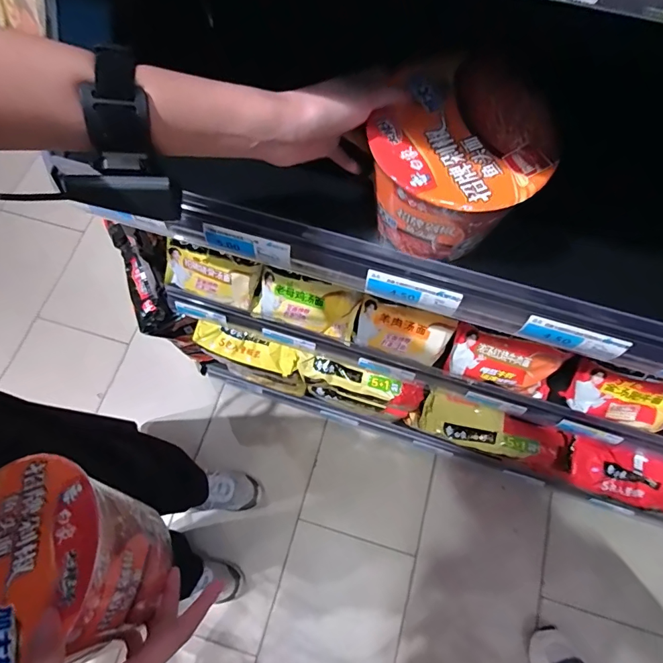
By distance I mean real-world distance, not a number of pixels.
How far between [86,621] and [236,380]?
0.80 meters

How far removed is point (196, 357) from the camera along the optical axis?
101.9cm

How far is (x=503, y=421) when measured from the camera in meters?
0.72

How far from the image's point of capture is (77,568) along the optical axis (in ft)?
0.86

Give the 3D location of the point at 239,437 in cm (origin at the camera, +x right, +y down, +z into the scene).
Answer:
(-25.0, 29.0, 113.8)

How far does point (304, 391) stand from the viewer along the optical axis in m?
0.98

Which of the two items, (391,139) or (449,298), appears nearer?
(391,139)

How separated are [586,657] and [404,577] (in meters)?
0.47

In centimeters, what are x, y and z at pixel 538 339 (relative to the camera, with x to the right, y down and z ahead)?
(21.2, 0.8, 42.7)

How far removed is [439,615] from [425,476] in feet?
1.05

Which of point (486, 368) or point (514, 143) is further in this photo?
point (486, 368)

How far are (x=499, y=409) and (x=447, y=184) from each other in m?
0.51

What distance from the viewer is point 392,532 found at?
1.07m

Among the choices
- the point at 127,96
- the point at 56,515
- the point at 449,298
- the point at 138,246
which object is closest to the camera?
the point at 127,96

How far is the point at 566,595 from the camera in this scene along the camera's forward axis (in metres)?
1.08

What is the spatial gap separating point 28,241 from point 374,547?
149.6 centimetres

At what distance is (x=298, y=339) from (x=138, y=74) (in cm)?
50.1

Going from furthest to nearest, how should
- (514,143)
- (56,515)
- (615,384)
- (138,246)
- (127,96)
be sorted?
(138,246) > (615,384) > (514,143) > (56,515) > (127,96)

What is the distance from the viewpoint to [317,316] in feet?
2.20

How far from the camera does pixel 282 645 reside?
992 millimetres

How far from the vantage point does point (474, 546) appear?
1061mm

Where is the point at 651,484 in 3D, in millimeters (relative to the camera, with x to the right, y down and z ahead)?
(539, 257, 703)

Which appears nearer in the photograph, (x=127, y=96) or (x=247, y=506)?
(x=127, y=96)
